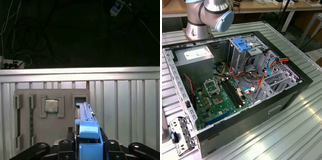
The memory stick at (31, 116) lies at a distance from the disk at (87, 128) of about twenty-six centimetres.
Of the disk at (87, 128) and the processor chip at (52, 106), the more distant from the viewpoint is the processor chip.
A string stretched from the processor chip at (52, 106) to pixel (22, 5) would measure one hundred twenty centimetres.
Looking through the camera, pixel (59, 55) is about one hundred nineteen centimetres away.
